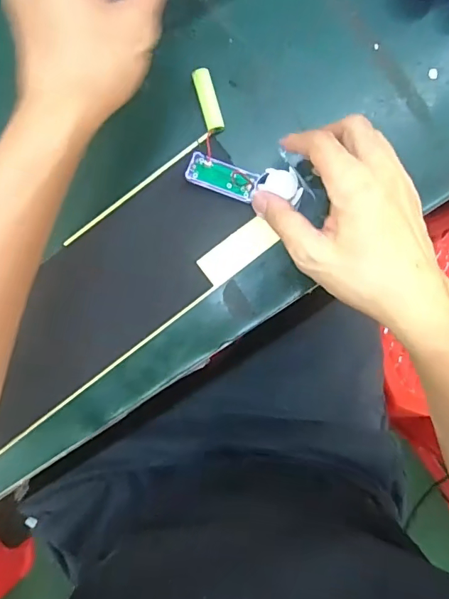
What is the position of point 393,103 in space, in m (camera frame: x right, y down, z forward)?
(0.143, -0.166, 0.380)

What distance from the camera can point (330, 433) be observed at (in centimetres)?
53.0

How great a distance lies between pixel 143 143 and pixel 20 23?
0.135 metres

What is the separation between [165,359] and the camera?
40.1 cm

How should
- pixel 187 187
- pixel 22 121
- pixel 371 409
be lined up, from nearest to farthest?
pixel 22 121, pixel 187 187, pixel 371 409

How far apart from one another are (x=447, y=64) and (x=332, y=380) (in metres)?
0.344

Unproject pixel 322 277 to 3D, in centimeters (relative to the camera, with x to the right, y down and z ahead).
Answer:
(6.4, -1.4, 29.7)

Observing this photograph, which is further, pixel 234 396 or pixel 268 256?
pixel 234 396

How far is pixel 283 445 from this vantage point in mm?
540

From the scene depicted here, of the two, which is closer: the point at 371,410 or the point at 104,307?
the point at 104,307

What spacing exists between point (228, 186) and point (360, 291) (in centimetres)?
14.8

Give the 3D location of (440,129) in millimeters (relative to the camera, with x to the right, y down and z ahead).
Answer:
(182, -142, 375)

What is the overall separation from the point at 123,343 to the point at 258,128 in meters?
0.213

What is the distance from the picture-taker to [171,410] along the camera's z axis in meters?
0.554

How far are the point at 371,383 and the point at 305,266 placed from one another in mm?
291

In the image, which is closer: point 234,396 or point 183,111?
point 183,111

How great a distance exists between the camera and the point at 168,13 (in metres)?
0.382

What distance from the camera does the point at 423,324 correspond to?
28.1 centimetres

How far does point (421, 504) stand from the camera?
564 mm

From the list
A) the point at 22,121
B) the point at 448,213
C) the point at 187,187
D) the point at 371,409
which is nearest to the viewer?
the point at 22,121

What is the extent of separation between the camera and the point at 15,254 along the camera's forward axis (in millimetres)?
285

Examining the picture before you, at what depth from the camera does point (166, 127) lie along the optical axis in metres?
0.398

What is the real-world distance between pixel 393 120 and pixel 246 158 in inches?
5.05
